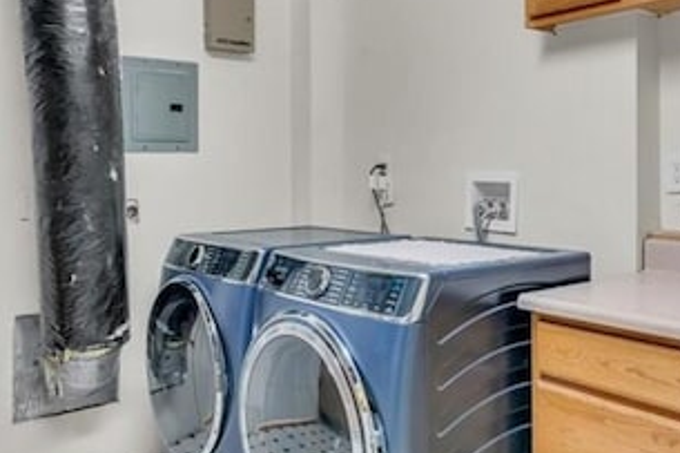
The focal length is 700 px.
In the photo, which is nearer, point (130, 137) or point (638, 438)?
point (638, 438)

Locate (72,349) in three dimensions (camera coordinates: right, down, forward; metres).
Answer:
(-0.88, 0.40, 2.39)

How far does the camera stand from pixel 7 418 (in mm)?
2659

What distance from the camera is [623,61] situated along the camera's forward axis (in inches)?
79.8

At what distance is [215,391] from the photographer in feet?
7.27

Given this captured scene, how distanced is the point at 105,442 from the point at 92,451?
6 centimetres

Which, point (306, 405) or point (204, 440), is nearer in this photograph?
point (306, 405)

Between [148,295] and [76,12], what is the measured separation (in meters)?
1.17

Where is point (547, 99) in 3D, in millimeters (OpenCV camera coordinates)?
(697, -429, 2279)

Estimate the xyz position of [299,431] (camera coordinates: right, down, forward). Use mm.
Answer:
(-105, 548, 1937)

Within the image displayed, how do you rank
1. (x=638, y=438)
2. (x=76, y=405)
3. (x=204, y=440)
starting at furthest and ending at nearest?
(x=76, y=405), (x=204, y=440), (x=638, y=438)

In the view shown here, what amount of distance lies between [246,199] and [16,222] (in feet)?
3.12

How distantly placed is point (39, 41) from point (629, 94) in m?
1.87

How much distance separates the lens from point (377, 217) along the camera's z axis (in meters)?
3.06

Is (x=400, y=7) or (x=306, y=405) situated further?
(x=400, y=7)

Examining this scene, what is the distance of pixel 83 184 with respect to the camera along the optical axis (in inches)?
91.4

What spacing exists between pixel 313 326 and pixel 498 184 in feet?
3.27

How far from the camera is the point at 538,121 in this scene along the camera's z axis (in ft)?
7.60

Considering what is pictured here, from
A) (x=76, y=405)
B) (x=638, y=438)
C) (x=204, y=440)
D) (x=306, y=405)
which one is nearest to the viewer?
(x=638, y=438)

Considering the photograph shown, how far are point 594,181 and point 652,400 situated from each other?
0.87 m

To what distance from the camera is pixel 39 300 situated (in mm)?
2643

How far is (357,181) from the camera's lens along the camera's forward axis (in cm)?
316

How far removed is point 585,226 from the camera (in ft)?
7.12
